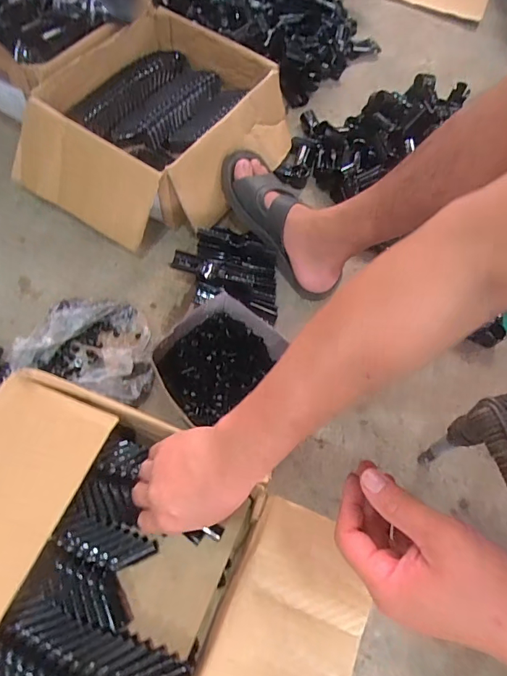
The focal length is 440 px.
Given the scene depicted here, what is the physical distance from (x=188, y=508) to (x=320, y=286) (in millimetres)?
398

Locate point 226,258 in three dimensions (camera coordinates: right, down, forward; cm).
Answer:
(-4.3, -13.1, 71.5)

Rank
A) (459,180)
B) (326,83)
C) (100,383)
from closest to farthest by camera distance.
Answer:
(459,180) → (100,383) → (326,83)

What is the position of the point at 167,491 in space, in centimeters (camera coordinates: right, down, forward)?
(-7.6, 13.6, 39.5)

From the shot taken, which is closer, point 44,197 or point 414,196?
point 414,196

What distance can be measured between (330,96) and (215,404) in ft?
2.44

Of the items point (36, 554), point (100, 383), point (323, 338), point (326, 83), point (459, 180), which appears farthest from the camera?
point (326, 83)

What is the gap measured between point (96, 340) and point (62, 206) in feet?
0.83

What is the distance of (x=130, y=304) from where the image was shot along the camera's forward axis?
2.280ft

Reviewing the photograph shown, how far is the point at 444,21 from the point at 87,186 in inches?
41.76

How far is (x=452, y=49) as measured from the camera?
1.06 metres

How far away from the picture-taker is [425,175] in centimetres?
50.3

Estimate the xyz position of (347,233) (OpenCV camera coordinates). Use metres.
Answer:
(0.130, -0.144, 0.599)

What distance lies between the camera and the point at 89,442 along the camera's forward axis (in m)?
0.48

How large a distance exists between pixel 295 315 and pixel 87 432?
367mm

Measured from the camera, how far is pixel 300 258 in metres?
0.67

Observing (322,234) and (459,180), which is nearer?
(459,180)

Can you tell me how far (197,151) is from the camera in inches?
25.80

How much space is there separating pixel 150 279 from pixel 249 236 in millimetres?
183

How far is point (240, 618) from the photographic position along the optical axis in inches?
16.02

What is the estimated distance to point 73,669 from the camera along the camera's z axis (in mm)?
439

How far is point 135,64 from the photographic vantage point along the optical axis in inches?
34.82

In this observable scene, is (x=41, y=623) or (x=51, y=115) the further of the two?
(x=51, y=115)
